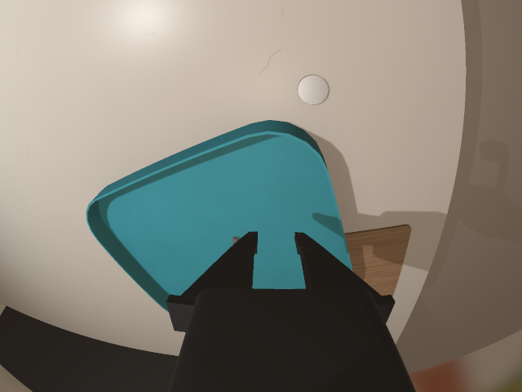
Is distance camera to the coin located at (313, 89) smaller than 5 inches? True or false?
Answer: false
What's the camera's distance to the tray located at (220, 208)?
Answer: 9.4 inches
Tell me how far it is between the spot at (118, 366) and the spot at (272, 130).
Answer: 35.3 inches
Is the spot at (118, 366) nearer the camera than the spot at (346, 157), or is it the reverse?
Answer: the spot at (346, 157)
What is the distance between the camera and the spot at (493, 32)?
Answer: 25.4 inches
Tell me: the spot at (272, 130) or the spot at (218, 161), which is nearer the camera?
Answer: the spot at (272, 130)
